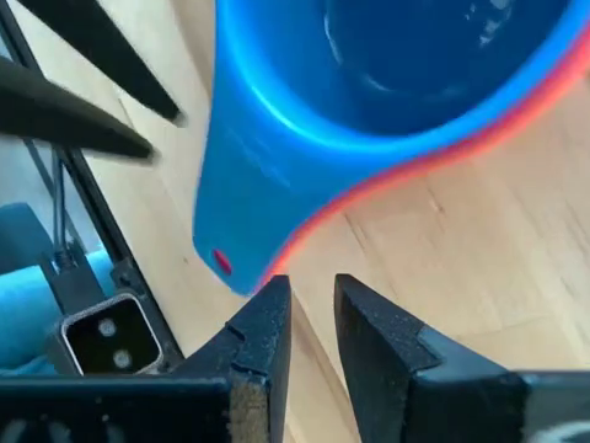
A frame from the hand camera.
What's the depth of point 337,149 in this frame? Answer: 8.5 cm
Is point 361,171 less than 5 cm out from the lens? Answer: no
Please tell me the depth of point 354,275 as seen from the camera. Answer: 16.3 cm
